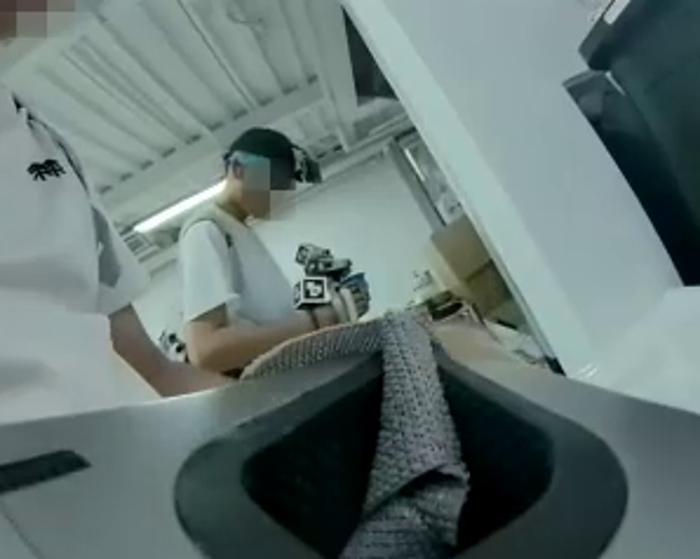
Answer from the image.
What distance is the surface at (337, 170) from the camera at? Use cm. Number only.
354.0
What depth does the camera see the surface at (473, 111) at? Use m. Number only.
0.559
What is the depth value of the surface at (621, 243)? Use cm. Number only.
53.1
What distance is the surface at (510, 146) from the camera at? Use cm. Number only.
55.2
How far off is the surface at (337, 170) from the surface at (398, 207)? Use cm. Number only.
74.8
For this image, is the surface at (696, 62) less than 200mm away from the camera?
No
